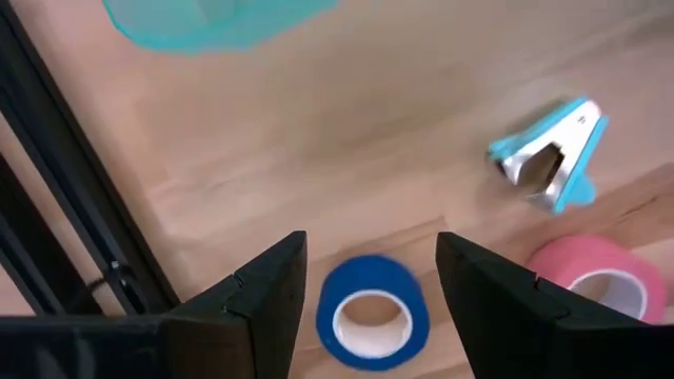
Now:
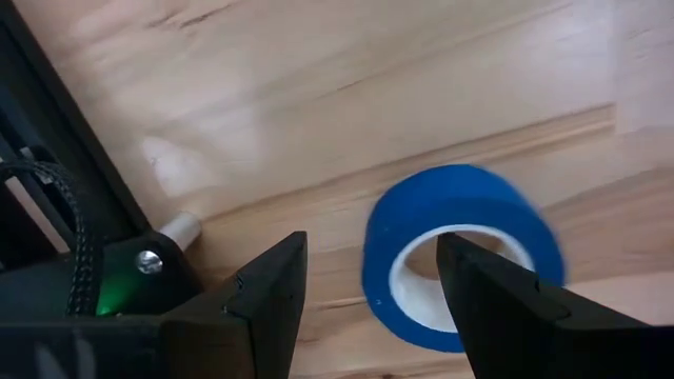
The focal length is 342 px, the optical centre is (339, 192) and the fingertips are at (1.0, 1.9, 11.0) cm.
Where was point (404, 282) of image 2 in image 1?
[344, 327]
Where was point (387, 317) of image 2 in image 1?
[332, 351]
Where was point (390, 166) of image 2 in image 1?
[330, 258]
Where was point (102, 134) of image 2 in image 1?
[155, 251]
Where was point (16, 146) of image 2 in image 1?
[109, 261]
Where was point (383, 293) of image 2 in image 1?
[330, 334]
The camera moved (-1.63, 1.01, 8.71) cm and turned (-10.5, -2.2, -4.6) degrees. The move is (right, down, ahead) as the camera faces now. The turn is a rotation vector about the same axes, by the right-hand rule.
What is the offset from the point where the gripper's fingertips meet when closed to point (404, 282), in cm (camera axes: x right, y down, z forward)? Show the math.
In image 1: (344, 327)
Lens distortion: small
Corrected for the turn = (344, 327) rotated by (10.5, 2.2, 4.6) degrees = (349, 259)
Shift in x = 349 − 404 = -55 px
Pixels from centre = 349 − 339 = 10 px
Depth = (focal length × move right − pixels from centre × move ahead) ÷ shift = (342 × (-1.63) − 10 × 8.71) ÷ (-55) = (-557.46 − 87.1) ÷ (-55) = -644.56 ÷ (-55) = 11.7 cm
Right of the camera = (x − centre x) × depth ÷ focal length = (404 − 339) × 11.7 ÷ 342 = 2.2 cm
Down from the camera = (y − centre y) × depth ÷ focal length = (282 − 192) × 11.7 ÷ 342 = 3.1 cm
From the fingertips = (right, down, depth) − fingertips = (2.2, 3.1, 11.7) − (1.0, 1.9, 11.0) = (1.2, 1.2, 0.7) cm
If I closed now, would that point be between the fingertips? maybe
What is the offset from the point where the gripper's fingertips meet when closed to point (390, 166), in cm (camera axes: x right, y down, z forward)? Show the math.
In image 1: (330, 258)
Lens distortion: small
Corrected for the turn = (330, 258) rotated by (10.5, 2.2, 4.6) degrees = (341, 194)
Shift in x = 341 − 390 = -49 px
Pixels from centre = 341 − 339 = 2 px
Depth = (focal length × move right − pixels from centre × move ahead) ÷ shift = (342 × (-1.63) − 2 × 8.71) ÷ (-49) = (-557.46 − 17.42) ÷ (-49) = -574.88 ÷ (-49) = 11.7 cm
Right of the camera = (x − centre x) × depth ÷ focal length = (390 − 339) × 11.7 ÷ 342 = 1.7 cm
Down from the camera = (y − centre y) × depth ÷ focal length = (166 − 192) × 11.7 ÷ 342 = -0.9 cm
From the fingertips = (right, down, depth) − fingertips = (1.7, -0.9, 11.7) − (1.0, 1.9, 11.0) = (0.7, -2.8, 0.7) cm
If I closed now, would that point be between the fingertips? no
